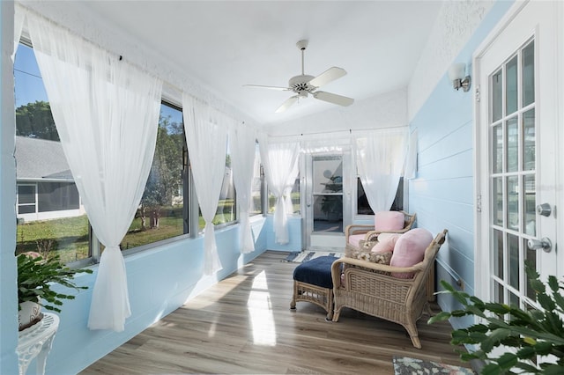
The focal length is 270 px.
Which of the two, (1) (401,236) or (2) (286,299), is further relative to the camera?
(2) (286,299)

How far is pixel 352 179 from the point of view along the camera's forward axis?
5.05 meters

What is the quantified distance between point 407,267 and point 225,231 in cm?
250

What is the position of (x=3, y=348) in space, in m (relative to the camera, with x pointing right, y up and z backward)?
(-0.51, -0.29, -0.49)

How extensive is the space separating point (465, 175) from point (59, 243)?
304cm

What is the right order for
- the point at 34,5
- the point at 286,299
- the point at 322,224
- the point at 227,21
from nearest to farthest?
the point at 34,5
the point at 227,21
the point at 286,299
the point at 322,224

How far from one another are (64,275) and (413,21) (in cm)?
342

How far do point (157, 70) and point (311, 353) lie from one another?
2.87m

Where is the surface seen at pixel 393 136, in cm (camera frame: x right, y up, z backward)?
(194, 88, -471)

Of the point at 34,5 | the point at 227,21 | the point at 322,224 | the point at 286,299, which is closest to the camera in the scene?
the point at 34,5

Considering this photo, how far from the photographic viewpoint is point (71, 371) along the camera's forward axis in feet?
6.04

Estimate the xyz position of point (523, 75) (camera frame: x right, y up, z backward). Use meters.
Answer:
(1.25, 0.58, -1.40)

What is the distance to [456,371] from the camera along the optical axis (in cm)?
186

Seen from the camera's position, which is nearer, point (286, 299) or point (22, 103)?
point (22, 103)

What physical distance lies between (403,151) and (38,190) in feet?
15.4

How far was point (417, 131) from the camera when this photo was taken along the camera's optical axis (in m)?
3.89

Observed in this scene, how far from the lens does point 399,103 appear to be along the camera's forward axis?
15.5 ft

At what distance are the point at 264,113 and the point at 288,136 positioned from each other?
2.54 ft

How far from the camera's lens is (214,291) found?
3.34m

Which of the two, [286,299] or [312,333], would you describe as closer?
[312,333]

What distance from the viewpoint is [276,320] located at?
2596mm

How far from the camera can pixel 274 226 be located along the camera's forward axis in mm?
5242

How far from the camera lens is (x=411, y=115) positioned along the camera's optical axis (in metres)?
4.39
